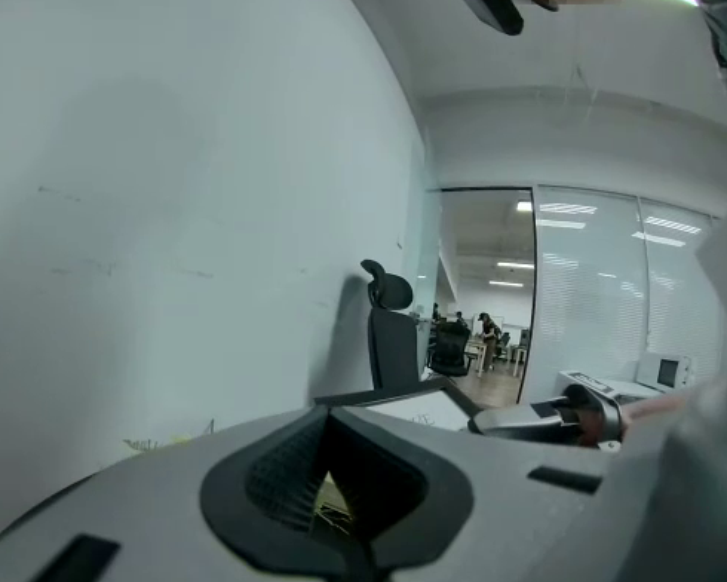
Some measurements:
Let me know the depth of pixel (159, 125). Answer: Roughly 23.1 cm
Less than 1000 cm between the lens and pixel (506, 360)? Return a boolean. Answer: True
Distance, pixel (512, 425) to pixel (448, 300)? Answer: Roughly 522.1 cm
